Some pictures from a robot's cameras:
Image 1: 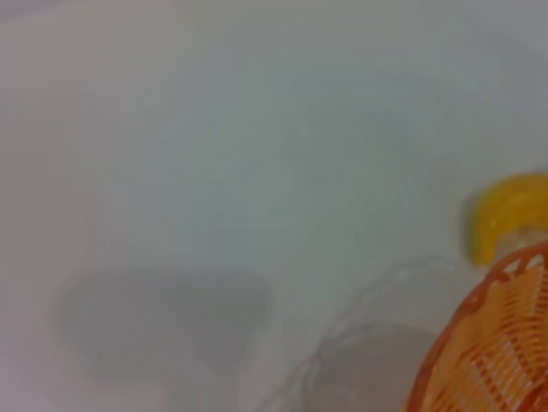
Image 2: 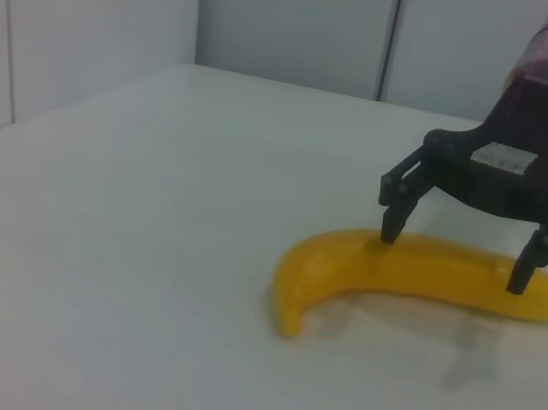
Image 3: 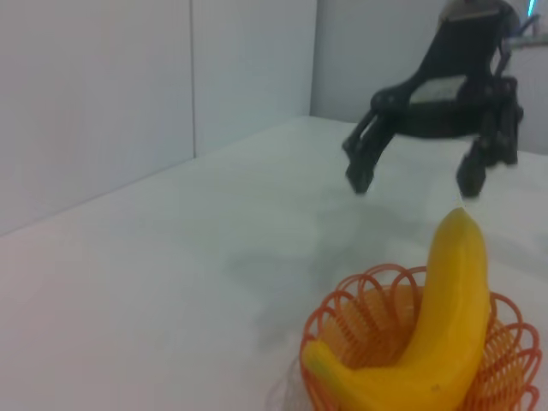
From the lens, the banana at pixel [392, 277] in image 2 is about 462 mm away.
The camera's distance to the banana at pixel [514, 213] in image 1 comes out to 358 mm.
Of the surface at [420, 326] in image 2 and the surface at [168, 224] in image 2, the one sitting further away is the surface at [168, 224] in image 2.
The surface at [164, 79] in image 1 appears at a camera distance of 370 mm.
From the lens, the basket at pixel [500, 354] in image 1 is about 284 mm away.
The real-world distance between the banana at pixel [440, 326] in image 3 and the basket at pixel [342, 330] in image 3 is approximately 59 mm.
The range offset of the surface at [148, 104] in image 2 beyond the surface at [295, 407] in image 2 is 418 mm.
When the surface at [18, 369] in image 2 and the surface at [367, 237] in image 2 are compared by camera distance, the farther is the surface at [367, 237] in image 2.
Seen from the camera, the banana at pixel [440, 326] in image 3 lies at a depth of 300 mm.
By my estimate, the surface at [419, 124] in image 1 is 420 mm from the camera.
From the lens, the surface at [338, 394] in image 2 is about 372 mm away.
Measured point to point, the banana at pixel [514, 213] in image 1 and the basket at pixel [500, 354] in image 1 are 109 mm apart.
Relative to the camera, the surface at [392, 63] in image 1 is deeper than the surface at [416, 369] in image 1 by 169 mm.
